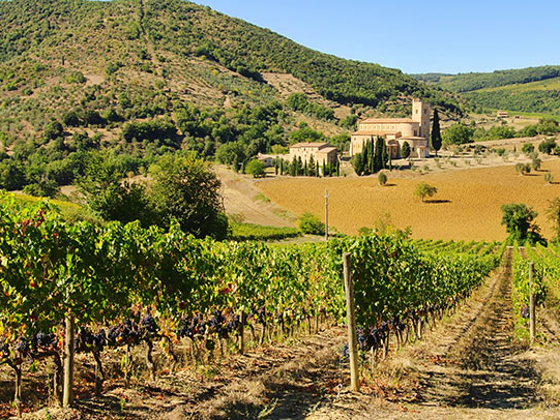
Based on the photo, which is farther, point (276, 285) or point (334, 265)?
point (276, 285)

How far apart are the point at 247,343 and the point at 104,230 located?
5310mm

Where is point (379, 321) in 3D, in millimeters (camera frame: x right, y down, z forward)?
(2090, 2336, 10194)

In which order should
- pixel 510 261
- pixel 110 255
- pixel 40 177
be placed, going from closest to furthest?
pixel 110 255 < pixel 510 261 < pixel 40 177

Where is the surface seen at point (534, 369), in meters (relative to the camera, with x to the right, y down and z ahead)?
(5.51, 3.46, 10.43)

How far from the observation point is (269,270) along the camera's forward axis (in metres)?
12.3

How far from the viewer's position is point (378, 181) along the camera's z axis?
79227mm

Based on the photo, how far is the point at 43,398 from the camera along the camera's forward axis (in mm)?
7933

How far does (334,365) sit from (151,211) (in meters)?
31.8

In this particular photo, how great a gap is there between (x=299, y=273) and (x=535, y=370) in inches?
244

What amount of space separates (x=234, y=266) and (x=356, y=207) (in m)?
56.3

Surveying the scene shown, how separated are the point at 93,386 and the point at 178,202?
34293mm

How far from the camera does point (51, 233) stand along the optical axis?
6.69 m

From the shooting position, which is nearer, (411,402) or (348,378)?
(411,402)

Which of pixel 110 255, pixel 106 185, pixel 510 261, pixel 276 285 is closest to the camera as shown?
pixel 110 255

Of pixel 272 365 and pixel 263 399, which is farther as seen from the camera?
pixel 272 365

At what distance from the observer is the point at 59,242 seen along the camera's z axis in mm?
6779

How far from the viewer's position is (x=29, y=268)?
263 inches

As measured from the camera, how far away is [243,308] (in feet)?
35.1

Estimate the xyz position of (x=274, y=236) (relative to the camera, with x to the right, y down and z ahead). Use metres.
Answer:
(-0.49, 2.56, 47.35)

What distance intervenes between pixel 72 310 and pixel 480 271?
23729 mm

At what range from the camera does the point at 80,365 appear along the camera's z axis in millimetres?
9474

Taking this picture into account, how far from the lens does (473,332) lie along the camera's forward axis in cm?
1567
